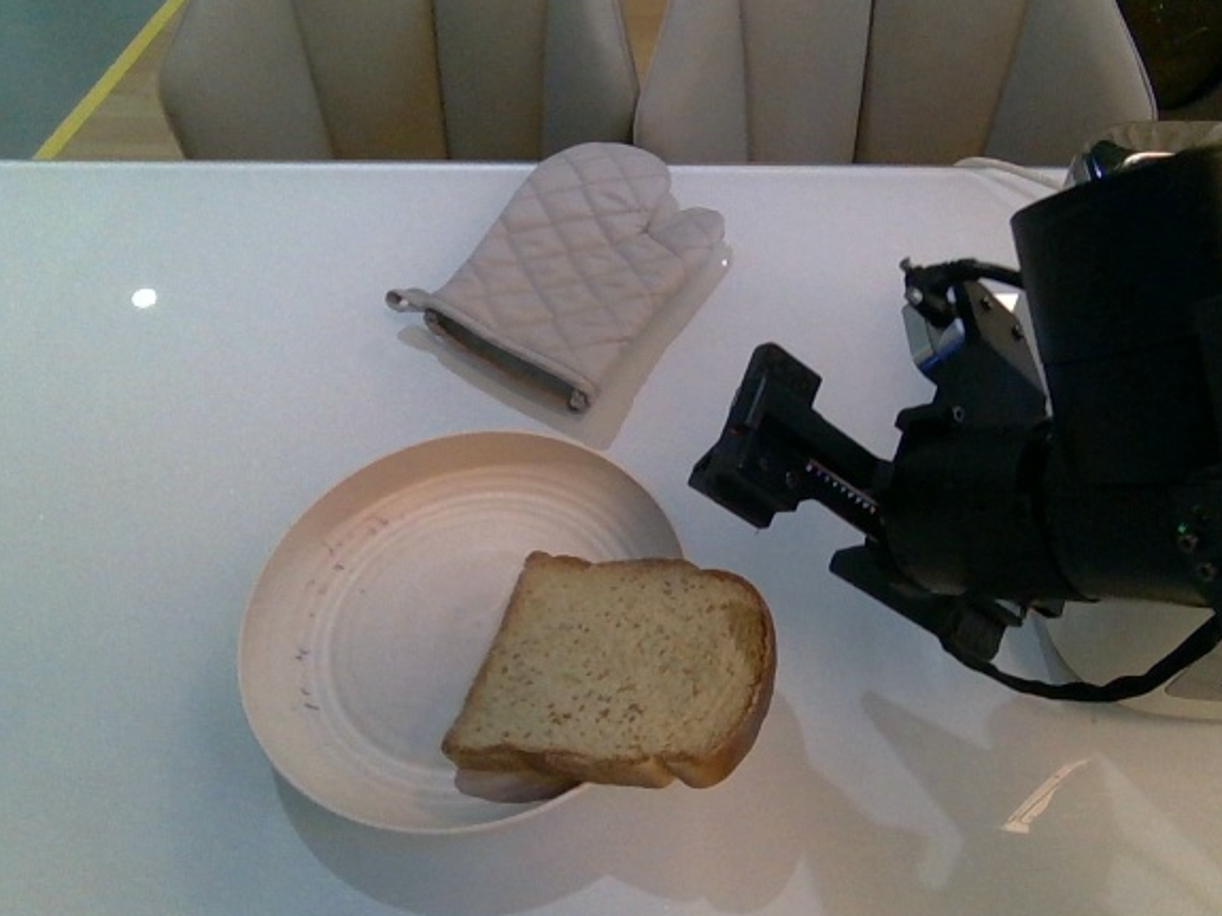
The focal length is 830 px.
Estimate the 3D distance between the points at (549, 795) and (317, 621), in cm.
16.4
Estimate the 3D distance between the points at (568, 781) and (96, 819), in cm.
23.4
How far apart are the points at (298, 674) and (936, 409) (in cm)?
33.3
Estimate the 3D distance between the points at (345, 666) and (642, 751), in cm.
17.8
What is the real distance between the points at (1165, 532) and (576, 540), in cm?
33.6
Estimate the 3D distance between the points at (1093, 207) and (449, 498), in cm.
37.3
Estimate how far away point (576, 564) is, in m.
0.43
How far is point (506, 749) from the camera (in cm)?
37.2
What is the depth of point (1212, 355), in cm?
18.5
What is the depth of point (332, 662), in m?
0.43
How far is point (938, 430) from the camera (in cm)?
28.6
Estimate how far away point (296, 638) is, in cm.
43.2
